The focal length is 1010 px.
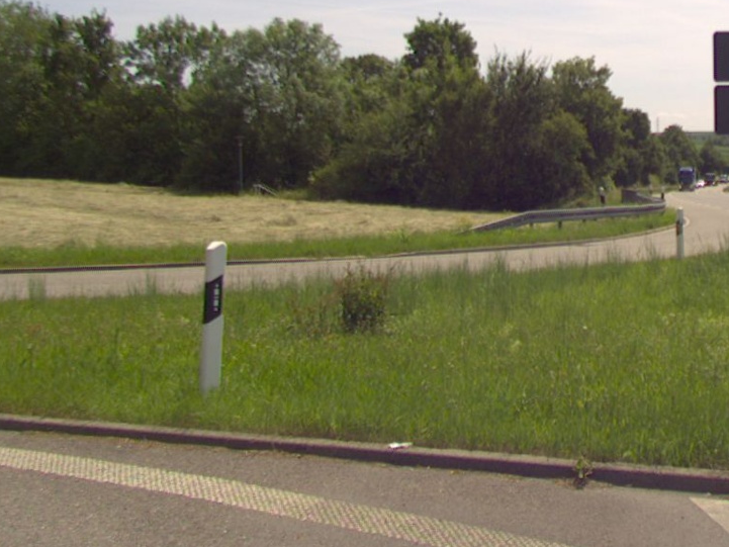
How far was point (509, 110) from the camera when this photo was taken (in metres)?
47.4

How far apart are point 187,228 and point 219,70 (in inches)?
1297

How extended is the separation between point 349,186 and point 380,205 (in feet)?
9.16

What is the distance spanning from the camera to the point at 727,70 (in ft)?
46.7

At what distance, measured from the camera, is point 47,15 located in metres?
72.3

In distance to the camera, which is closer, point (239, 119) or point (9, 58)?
point (239, 119)

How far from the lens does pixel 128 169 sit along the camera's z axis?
64714 millimetres

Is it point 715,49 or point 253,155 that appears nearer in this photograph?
point 715,49

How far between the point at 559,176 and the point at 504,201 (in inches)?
115

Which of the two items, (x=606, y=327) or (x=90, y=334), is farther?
(x=90, y=334)

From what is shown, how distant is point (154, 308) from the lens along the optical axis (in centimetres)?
1278

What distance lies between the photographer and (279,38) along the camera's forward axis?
5916 cm

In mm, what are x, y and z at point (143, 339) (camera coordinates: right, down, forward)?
(-1874, 535, 9532)

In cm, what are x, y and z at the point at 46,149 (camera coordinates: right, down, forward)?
(-1960, -786, 6876)

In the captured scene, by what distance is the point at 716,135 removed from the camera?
14.4 metres

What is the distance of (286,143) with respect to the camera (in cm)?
5942

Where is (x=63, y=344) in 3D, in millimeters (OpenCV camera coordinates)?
(-2530, 566, 9578)

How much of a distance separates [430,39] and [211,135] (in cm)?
2121

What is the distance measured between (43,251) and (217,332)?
55.3 ft

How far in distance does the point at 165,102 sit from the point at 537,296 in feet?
189

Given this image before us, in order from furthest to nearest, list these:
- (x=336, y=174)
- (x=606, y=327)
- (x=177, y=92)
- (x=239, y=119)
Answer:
(x=177, y=92)
(x=239, y=119)
(x=336, y=174)
(x=606, y=327)

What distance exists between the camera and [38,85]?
69259mm

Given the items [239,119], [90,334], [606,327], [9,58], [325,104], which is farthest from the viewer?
[9,58]
